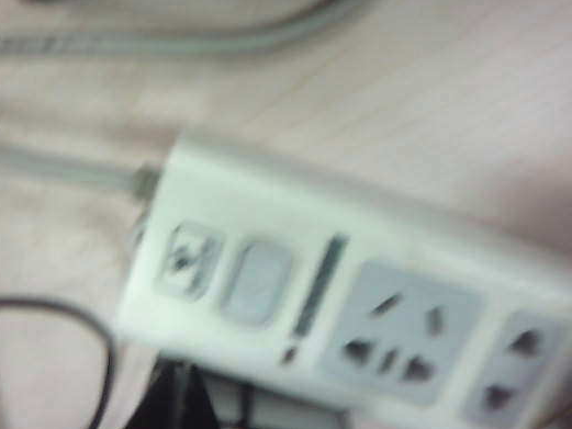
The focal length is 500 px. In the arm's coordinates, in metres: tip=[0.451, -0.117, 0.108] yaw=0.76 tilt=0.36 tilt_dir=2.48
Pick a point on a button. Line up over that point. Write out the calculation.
Button: at (256, 283)
Going straight down, the gripper lands at: (202, 300)
Error right in the picture ~ 0.014 m
Error up in the picture ~ 0.005 m
Picture right, in the arm's axes = (cos(yaw), sin(yaw)) = (cos(0.76), sin(0.76)) = (0.725, 0.689)
Picture up, in the arm's axes = (-sin(yaw), cos(yaw)) = (-0.689, 0.725)
Move = error right * picture right + error up * picture up = 0.014 * (0.725, 0.689) + 0.005 * (-0.689, 0.725) = (0.007, 0.013) m
Target = tip + move = (0.451, -0.117) + (0.007, 0.013) = (0.458, -0.104) m
Length of the move = sqrt(0.007**2 + 0.013**2) = 0.015 m
Already lined up (within 0.02 m)? 0.015 < 0.02, so yes
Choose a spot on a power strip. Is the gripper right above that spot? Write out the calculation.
Power strip: at (331, 305)
Going straight down, the gripper lands at: (202, 300)
Error right in the picture ~ 0.033 m
Error up in the picture ~ -0.001 m
Picture right, in the arm's axes = (cos(yaw), sin(yaw)) = (cos(0.76), sin(0.76)) = (0.725, 0.689)
Picture up, in the arm's axes = (-sin(yaw), cos(yaw)) = (-0.689, 0.725)
Move = error right * picture right + error up * picture up = 0.033 * (0.725, 0.689) + (-0.001) * (-0.689, 0.725) = (0.025, 0.022) m
Target = tip + move = (0.451, -0.117) + (0.025, 0.022) = (0.476, -0.095) m
Length of the move = sqrt(0.025**2 + 0.022**2) = 0.033 m
Lined up (within 0.02 m)? 0.033 >= 0.02, so no
